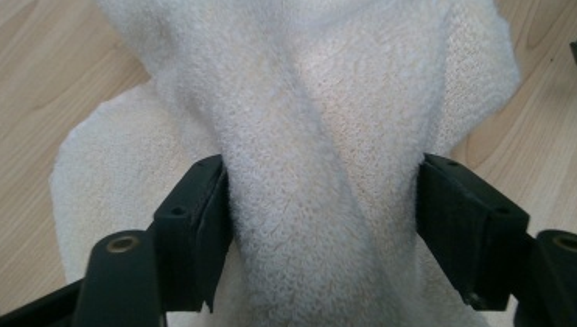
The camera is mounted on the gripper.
Does the camera see the point at [297, 38] at a greater distance than the point at [535, 313]?
[A] No
[B] Yes
Answer:
B
How far would I have to move to get from the towel located at [325, 89] to the point at [297, 38] in a straight line?
[A] 151 mm
[B] 83 mm
[C] 25 mm
[D] 45 mm
Answer:
C
Give the depth of the point at [59, 167] relative to the camera.
[A] 292 mm
[B] 173 mm
Answer:
B
How far does the towel located at [325, 89] lie from the point of view of this shot?
[A] 168 mm
[B] 290 mm
[C] 97 mm
[D] 56 mm
Answer:
C
How far into the scene is the point at [173, 281], counting from the camera?
[A] 34 mm
[B] 69 mm
Answer:
B
The point at [495, 154] vs the point at [481, 45]: how much deeper into the scene is the first?
[A] 44 mm
[B] 63 mm
[C] 91 mm
[D] 130 mm
Answer:
C
